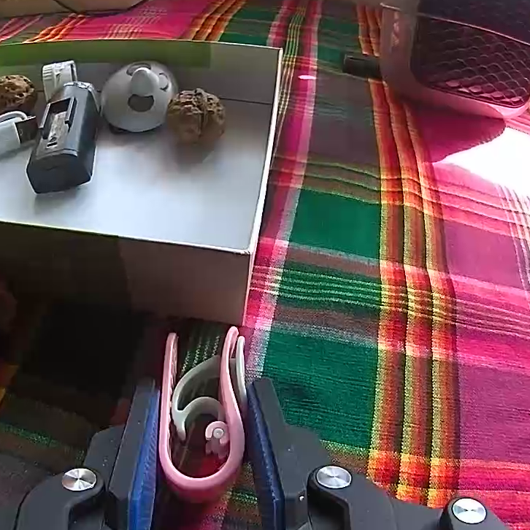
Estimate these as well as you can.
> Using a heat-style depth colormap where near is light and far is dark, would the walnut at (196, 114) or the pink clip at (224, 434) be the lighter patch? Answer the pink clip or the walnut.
the pink clip
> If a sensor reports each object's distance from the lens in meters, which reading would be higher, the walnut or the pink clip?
the walnut
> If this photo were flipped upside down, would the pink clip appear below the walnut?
no
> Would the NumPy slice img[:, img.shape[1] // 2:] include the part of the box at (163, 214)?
no
